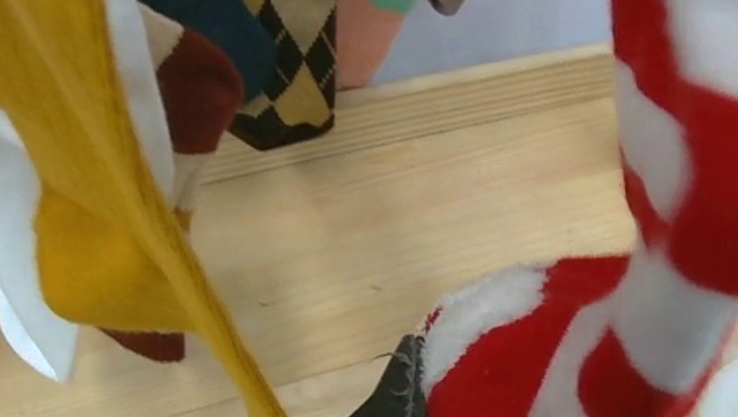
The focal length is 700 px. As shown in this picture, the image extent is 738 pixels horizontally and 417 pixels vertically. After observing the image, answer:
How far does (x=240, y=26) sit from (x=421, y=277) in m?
0.196

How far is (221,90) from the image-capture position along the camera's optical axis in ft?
0.903

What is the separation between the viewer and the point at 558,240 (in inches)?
18.78

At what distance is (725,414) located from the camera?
278mm

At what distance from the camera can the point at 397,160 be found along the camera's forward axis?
53.6cm

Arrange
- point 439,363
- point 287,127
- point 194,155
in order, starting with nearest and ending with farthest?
point 439,363 < point 194,155 < point 287,127

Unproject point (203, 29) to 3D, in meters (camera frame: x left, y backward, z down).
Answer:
(0.075, -0.339, -0.082)

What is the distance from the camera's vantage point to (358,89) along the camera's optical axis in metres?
0.520

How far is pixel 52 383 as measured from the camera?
1.374ft

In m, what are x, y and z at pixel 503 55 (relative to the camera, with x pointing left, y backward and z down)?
(-0.120, -0.616, -0.134)

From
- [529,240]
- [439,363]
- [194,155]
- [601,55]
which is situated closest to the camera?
[439,363]

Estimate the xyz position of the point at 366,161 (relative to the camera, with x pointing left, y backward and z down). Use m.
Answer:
(0.000, -0.535, -0.035)

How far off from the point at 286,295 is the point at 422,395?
1.165 feet

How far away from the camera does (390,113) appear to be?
0.529 meters

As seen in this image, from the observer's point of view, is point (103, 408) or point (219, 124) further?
point (103, 408)

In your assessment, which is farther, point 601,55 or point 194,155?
point 601,55

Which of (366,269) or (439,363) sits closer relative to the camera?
(439,363)

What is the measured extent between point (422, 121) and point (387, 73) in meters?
0.068

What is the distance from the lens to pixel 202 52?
268mm

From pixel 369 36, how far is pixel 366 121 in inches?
2.86

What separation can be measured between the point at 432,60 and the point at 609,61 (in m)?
0.145

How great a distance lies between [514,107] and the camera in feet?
1.820

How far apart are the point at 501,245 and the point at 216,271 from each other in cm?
19.3
